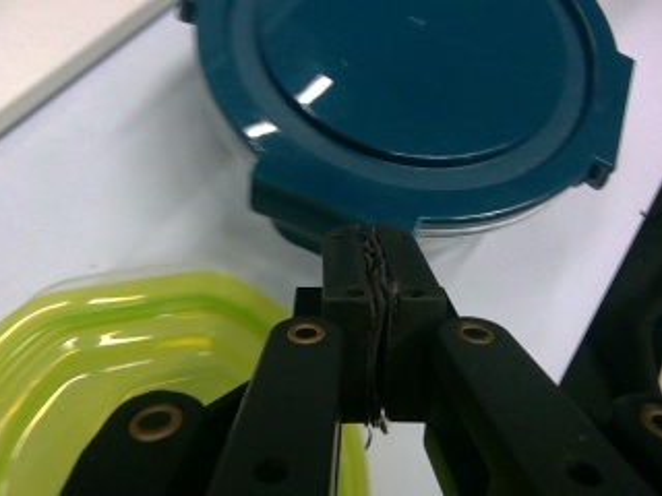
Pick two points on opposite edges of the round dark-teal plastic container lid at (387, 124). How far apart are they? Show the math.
Actual size ≈ 12.3 cm
Edge pixels: (230, 124), (619, 124)
Size in the image = 619 − 230 = 389 px
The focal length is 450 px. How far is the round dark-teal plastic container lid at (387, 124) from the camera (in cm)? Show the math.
Depth = focal length × actual size / size in the image = 450 × 12.3 / 389 = 14.2 cm
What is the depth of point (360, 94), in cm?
13.5
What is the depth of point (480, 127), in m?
0.14
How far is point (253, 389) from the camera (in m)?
0.06
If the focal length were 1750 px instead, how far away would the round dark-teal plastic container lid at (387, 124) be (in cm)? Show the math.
Depth = focal length × actual size / size in the image = 1750 × 12.3 / 389 = 55.3 cm
